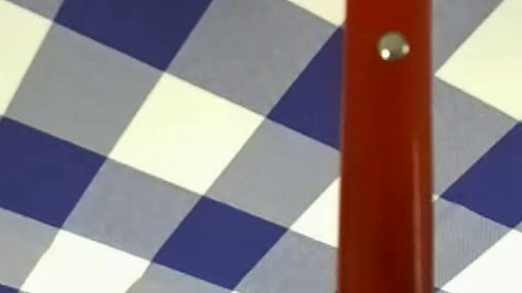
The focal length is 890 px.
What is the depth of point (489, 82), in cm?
30.7
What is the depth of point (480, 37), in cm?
29.3
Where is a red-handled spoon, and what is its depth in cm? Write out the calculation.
Position in the image: (388, 130)
Edge pixels: (341, 127), (432, 127)
Span in the image = 432 - 341 = 91 px
Physical span ≈ 1.6 cm
Distance from the camera = focal length * physical span / span in the image = 890 * 1.6 / 91 = 15.6 cm
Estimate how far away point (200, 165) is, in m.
0.332
